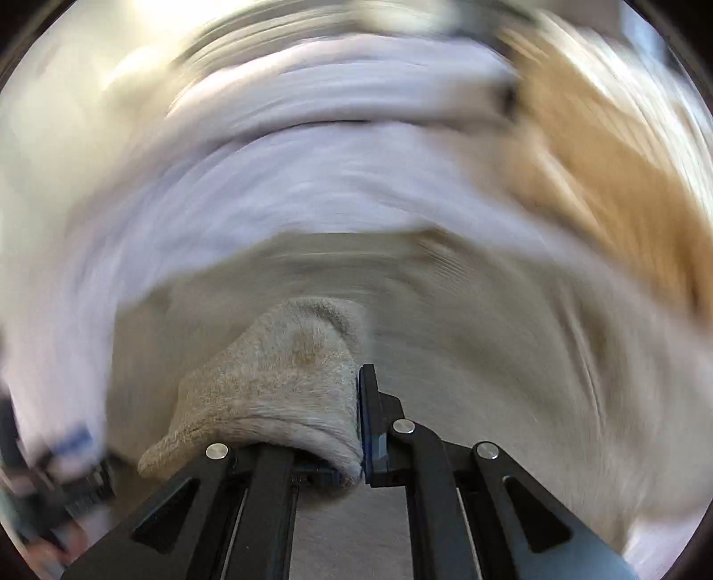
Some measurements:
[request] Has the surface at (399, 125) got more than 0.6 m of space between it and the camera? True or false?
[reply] false
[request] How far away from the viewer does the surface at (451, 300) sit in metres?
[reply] approximately 0.195 m
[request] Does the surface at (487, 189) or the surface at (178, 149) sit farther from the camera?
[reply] the surface at (178, 149)
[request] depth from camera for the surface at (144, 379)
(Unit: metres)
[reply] approximately 0.209 m
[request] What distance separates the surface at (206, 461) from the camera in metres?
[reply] approximately 0.063 m
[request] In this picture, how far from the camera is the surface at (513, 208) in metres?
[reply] approximately 0.232 m
